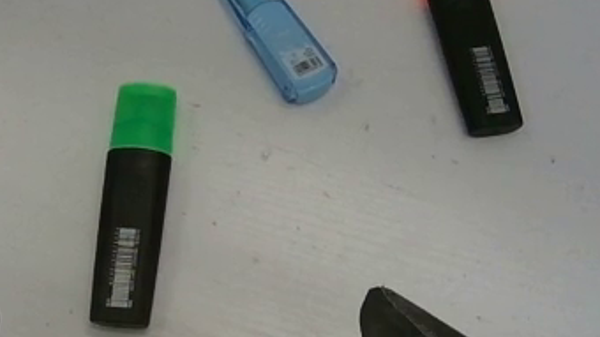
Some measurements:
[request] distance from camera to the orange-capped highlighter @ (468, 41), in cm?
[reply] 30.6 centimetres or so.
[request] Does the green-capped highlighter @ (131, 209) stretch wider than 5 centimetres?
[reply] nope
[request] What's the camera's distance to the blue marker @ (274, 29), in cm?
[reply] Maybe 31.1 centimetres.
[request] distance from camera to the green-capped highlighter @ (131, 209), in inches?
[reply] It's about 11.0 inches away.
